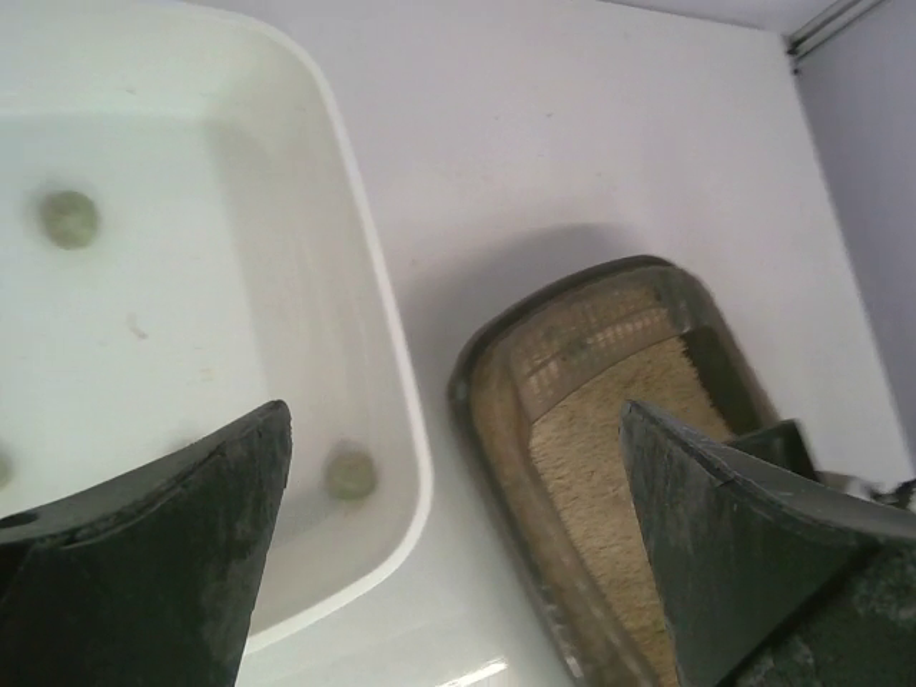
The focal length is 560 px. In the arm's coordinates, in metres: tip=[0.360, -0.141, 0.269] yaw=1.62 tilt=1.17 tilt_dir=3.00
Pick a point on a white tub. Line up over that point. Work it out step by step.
White tub: at (226, 292)
Where the gripper would land: (305, 460)
Error right in the picture ≈ -0.060 m
Error up in the picture ≈ 0.110 m
Picture right, in the arm's axes = (cos(yaw), sin(yaw)) = (cos(1.62), sin(1.62)) = (-0.049, 0.999)
Picture up, in the arm's axes = (-sin(yaw), cos(yaw)) = (-0.999, -0.049)
Move = error right × picture right + error up × picture up = -0.060 × (-0.049, 0.999) + 0.110 × (-0.999, -0.049) = (-0.107, -0.065) m
New position = tip + move = (0.360, -0.141) + (-0.107, -0.065) = (0.253, -0.206) m
Distance to move = √((-0.107)² + (-0.065)²) = 0.125 m
Already lined up (within 0.02 m)? 0.125 ≥ 0.02, so no
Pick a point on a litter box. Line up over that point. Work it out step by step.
Litter box: at (587, 328)
Where the gripper would land: (305, 460)
Error right in the picture ≈ 0.186 m
Error up in the picture ≈ 0.094 m
Picture right, in the arm's axes = (cos(yaw), sin(yaw)) = (cos(1.62), sin(1.62)) = (-0.049, 0.999)
Picture up, in the arm's axes = (-sin(yaw), cos(yaw)) = (-0.999, -0.049)
Move = error right × picture right + error up × picture up = 0.186 × (-0.049, 0.999) + 0.094 × (-0.999, -0.049) = (-0.103, 0.181) m
New position = tip + move = (0.360, -0.141) + (-0.103, 0.181) = (0.257, 0.040) m
Distance to move = √((-0.103)² + 0.181²) = 0.208 m
Already lined up (within 0.02 m)? 0.208 ≥ 0.02, so no
